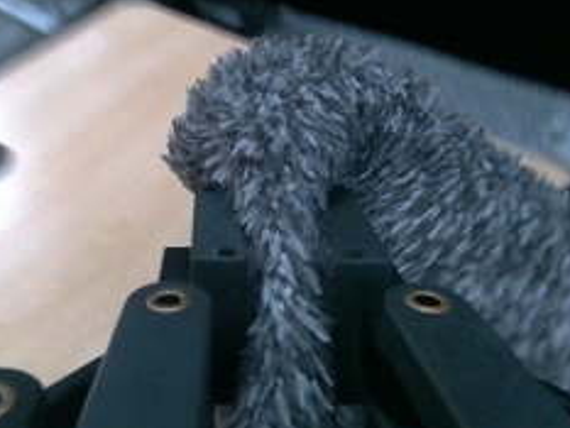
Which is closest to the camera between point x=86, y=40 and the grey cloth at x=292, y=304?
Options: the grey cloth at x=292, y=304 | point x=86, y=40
the grey cloth at x=292, y=304

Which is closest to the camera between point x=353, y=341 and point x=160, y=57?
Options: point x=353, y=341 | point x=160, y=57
point x=353, y=341

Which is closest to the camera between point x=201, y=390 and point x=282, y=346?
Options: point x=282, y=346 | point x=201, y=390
point x=201, y=390

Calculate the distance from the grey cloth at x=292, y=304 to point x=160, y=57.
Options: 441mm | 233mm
441mm

